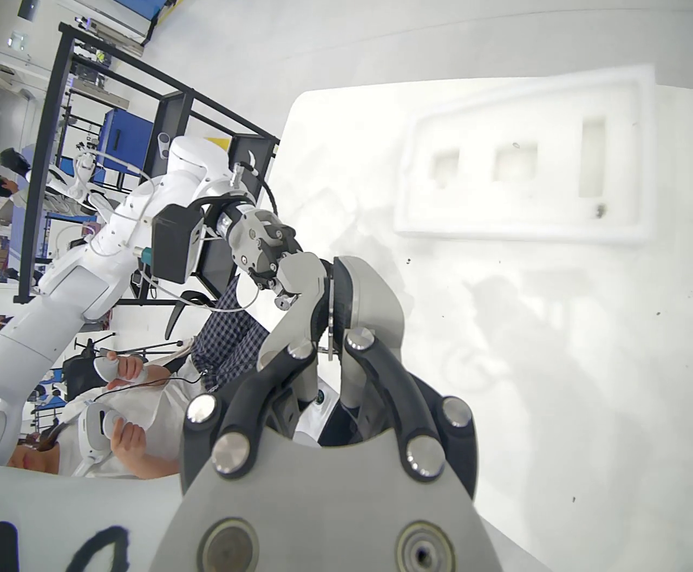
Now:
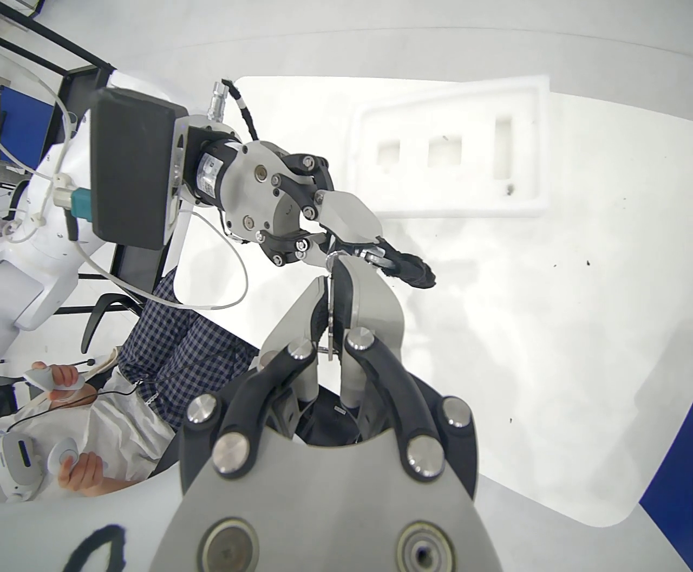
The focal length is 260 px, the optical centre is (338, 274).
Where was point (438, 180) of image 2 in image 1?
[504, 196]
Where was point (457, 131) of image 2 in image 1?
[532, 137]
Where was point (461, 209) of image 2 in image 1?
[532, 233]
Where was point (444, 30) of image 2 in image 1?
[530, 17]
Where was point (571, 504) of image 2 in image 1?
out of view
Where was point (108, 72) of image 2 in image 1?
[192, 97]
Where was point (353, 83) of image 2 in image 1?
[412, 89]
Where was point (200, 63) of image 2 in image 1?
[280, 78]
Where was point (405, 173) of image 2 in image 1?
[464, 187]
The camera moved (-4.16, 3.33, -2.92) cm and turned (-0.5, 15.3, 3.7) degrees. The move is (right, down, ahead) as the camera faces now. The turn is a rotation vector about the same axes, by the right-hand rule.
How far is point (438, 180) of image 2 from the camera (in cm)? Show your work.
Same point in image 1: (504, 196)
Lens distortion: too large to triangulate
Depth by eye ≈ 41.0 cm
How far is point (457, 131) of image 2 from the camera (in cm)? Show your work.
Same point in image 1: (532, 137)
Lens distortion: too large to triangulate
Depth by eye ≈ 40.3 cm
